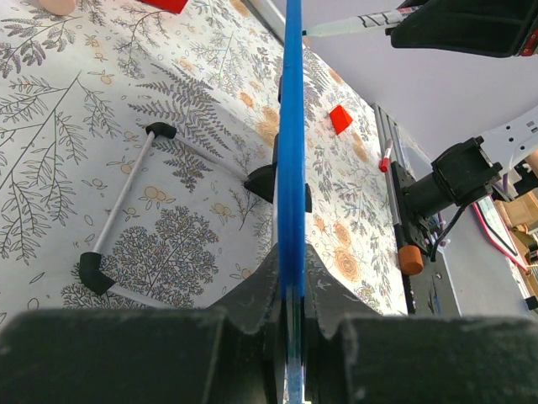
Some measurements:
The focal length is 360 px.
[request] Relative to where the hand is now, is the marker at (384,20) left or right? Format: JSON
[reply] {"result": "right"}
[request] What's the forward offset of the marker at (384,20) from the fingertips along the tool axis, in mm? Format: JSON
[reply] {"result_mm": 165}
